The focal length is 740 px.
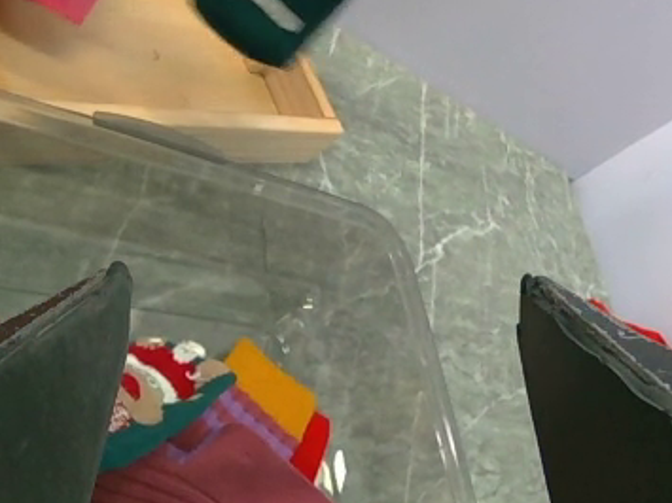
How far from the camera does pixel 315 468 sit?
0.50 metres

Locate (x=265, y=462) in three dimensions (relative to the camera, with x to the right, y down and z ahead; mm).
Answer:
(-41, 124, 450)

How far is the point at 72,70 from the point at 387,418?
34.5cm

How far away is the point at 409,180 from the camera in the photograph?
807 mm

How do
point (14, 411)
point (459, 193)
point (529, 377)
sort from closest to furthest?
point (14, 411) < point (529, 377) < point (459, 193)

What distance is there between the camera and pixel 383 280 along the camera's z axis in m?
0.57

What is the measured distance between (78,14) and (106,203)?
0.13 m

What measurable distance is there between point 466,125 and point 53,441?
909mm

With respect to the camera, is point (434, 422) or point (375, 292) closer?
point (434, 422)

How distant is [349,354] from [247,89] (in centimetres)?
25.8

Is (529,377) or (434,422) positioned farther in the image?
(434,422)

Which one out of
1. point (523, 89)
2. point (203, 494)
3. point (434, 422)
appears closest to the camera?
point (203, 494)

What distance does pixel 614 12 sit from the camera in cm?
88.7

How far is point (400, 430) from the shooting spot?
54.1 cm

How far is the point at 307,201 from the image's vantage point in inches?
20.70

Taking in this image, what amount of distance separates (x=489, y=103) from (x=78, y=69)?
617mm

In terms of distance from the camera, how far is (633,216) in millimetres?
1082

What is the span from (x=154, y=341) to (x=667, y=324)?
0.77 meters

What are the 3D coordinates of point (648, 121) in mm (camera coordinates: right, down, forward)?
(461, -191, 1068)

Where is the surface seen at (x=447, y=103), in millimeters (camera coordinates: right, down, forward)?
(148, -197, 965)

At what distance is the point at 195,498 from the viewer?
16.28 inches

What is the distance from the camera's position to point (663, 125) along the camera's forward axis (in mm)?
1079

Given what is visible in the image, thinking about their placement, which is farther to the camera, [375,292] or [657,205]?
[657,205]
